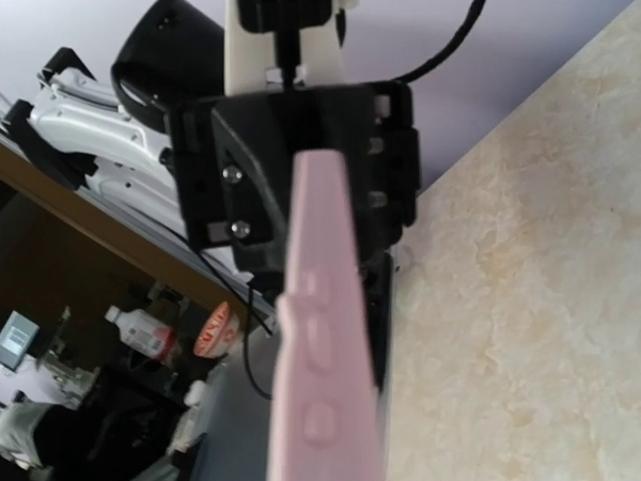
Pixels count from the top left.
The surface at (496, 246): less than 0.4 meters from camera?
Nope.
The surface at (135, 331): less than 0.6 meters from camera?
Nope.
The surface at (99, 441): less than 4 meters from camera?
Yep.
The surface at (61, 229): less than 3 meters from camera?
Nope.
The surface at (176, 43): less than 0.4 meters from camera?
Yep.
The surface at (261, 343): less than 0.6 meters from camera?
Nope.
